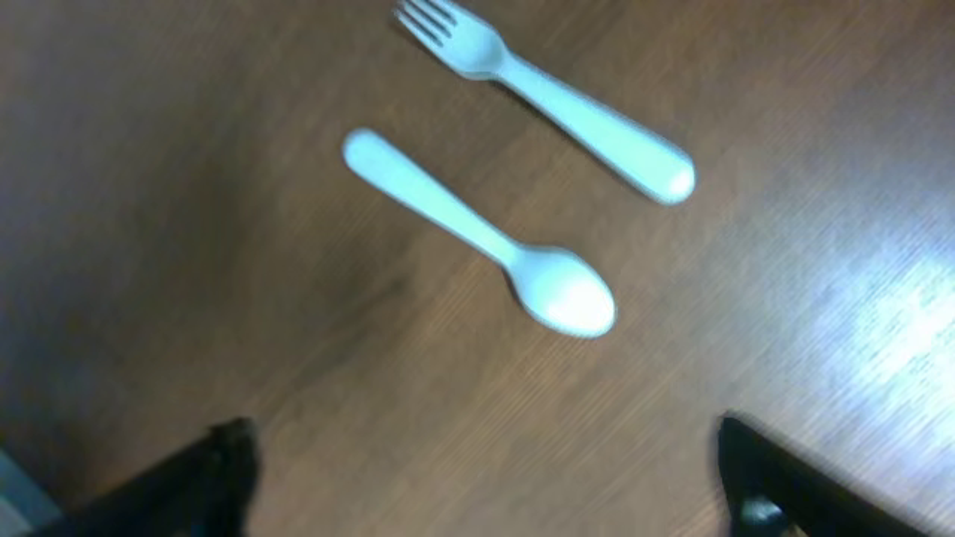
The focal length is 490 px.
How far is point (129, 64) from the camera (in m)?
0.281
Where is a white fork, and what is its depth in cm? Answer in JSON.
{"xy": [463, 39], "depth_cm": 23.3}
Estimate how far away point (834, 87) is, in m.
0.206
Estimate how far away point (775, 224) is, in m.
0.213
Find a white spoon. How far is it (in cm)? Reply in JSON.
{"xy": [561, 290], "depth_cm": 22.5}
